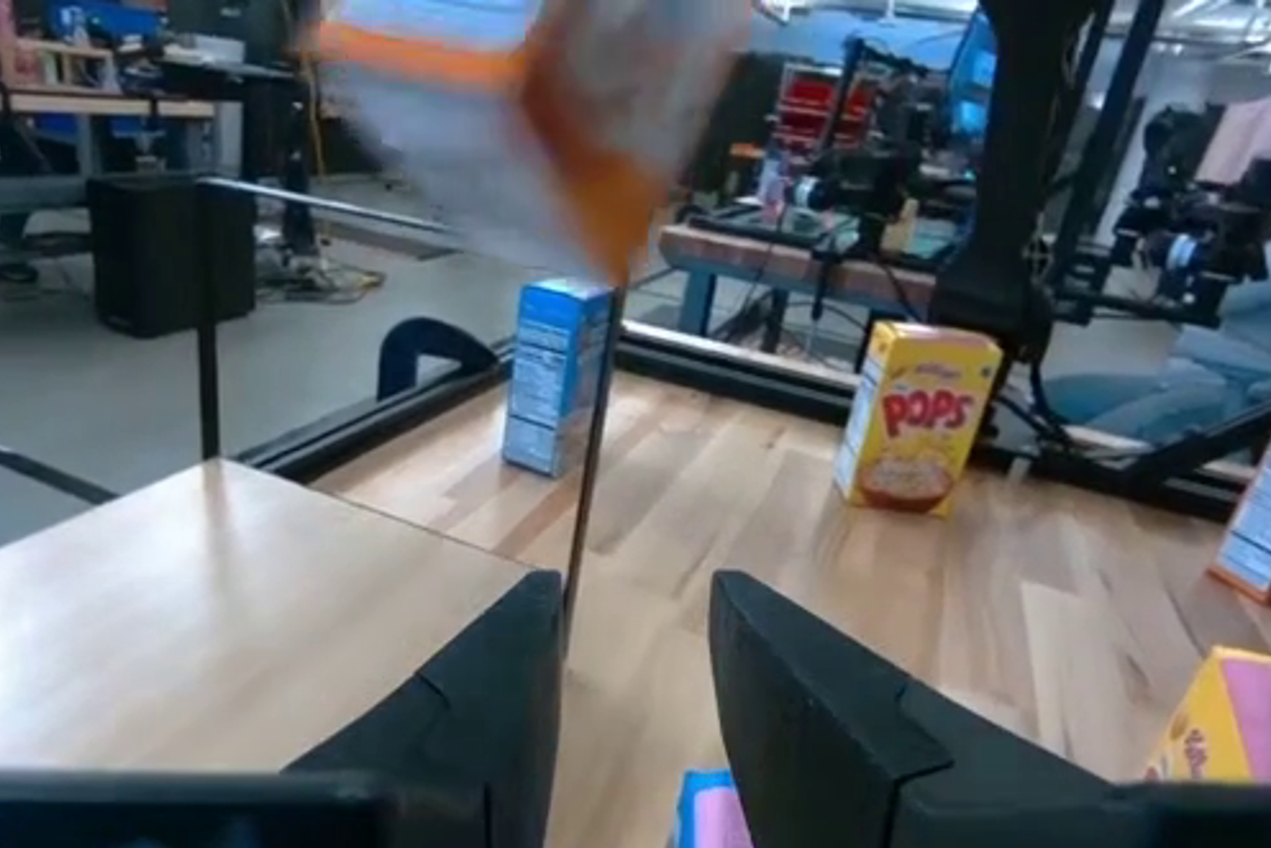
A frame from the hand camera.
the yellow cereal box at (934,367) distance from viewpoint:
538 mm.
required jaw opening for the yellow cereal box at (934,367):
80 mm.
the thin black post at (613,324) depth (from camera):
315 mm.
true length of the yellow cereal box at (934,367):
127 mm.
